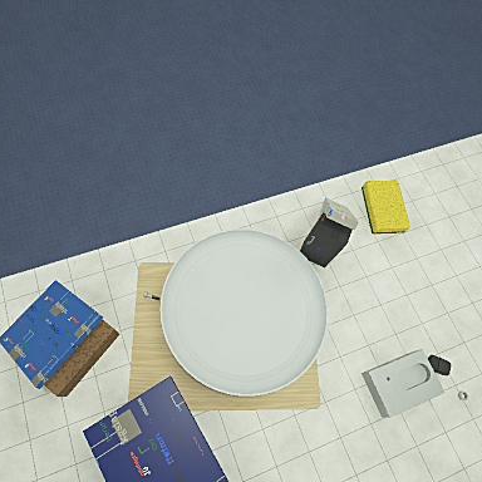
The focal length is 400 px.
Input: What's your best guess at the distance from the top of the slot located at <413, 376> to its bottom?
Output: 0.010 m
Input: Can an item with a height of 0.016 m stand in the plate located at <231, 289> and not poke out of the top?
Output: yes
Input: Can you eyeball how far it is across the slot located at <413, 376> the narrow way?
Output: 0.029 m
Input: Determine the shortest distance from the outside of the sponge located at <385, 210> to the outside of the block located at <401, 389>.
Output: 0.211 m
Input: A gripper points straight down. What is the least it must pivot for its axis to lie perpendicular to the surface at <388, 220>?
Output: 0 deg
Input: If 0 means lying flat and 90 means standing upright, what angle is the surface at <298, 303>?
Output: 1 deg
